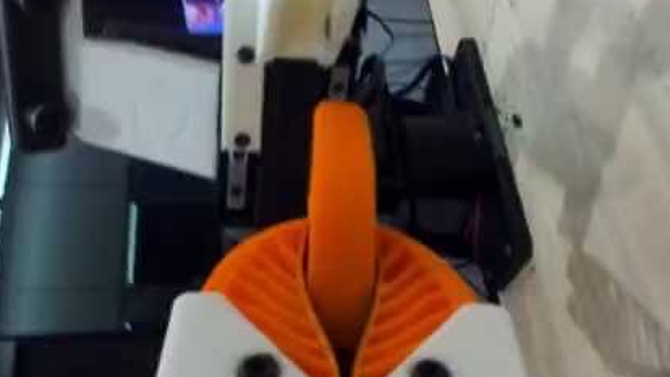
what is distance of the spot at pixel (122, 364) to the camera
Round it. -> 192 cm
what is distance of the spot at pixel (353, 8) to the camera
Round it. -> 25 cm
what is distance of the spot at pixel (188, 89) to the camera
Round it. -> 30 cm
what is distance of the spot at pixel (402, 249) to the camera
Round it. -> 18 cm
